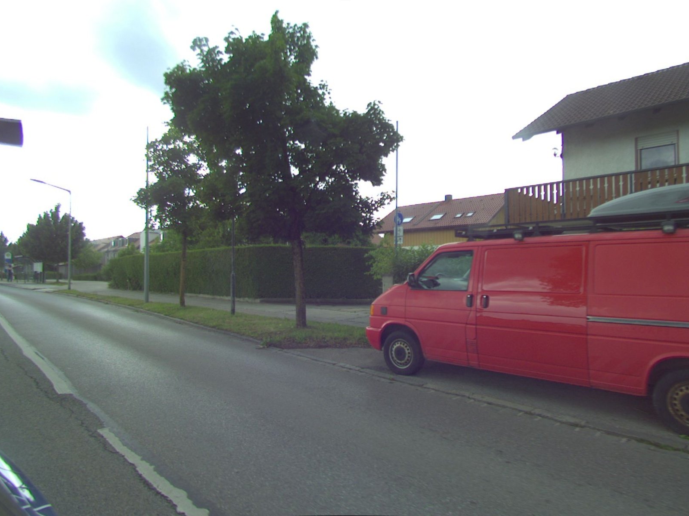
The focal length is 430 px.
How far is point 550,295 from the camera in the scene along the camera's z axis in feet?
15.2

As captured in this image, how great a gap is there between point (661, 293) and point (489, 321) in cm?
170

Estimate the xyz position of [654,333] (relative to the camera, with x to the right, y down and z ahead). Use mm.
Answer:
(2881, 679, 3973)

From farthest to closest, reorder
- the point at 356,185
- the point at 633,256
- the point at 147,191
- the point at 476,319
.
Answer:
the point at 147,191
the point at 356,185
the point at 476,319
the point at 633,256

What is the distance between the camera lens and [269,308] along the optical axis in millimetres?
15187

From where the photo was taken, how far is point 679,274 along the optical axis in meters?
3.93

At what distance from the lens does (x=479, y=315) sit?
5183 millimetres

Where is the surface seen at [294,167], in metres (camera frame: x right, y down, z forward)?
(-1.03, -1.81, 8.79)

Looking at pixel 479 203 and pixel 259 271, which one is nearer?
pixel 259 271

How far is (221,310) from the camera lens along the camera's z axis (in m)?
14.6

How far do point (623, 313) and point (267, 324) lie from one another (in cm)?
775

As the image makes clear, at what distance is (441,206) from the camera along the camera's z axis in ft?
131

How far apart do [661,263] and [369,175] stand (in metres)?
5.26

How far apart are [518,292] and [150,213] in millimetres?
12874

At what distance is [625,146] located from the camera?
13.1 meters

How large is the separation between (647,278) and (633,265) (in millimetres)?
184

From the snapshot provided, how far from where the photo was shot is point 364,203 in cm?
968

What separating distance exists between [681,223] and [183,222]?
13764 mm

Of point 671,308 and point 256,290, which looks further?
point 256,290

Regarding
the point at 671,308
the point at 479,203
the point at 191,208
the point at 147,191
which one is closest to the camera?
the point at 671,308

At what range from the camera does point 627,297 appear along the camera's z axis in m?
4.16

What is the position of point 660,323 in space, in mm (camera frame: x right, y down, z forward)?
(2935, 594, 3972)
